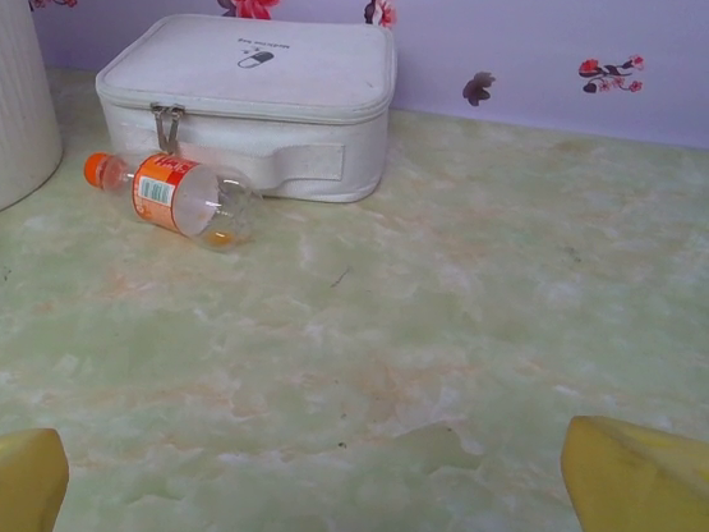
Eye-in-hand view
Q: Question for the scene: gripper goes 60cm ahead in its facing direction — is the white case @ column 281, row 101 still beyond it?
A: no
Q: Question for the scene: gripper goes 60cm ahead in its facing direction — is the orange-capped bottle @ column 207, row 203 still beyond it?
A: no
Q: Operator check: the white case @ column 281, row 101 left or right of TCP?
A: left
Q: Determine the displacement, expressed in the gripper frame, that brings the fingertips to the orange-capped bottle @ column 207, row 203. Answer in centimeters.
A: 7.4 to the left, 5.1 down, 28.4 forward
